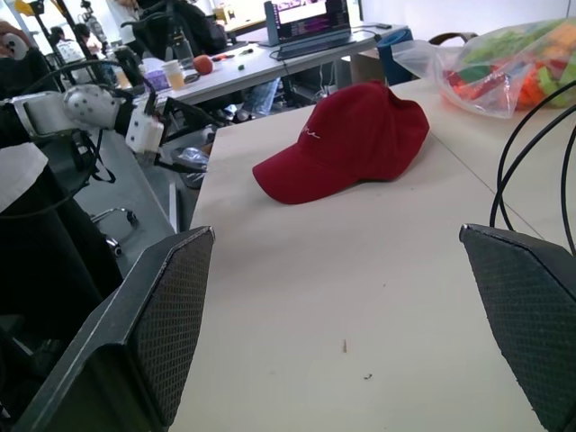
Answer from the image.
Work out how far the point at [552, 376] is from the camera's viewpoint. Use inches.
2.6 inches.
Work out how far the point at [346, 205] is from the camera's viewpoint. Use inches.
18.7 inches.
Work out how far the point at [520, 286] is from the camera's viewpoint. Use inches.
3.0 inches.
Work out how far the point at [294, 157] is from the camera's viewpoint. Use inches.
21.5 inches.
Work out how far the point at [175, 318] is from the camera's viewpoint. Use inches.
2.8 inches.
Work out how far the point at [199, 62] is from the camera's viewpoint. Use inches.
63.8 inches.
